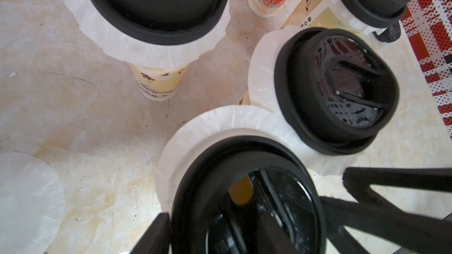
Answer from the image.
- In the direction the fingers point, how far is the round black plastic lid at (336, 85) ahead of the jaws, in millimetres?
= 52
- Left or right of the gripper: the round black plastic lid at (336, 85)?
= right
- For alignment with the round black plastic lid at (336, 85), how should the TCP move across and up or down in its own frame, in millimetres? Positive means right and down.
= [77, -49]
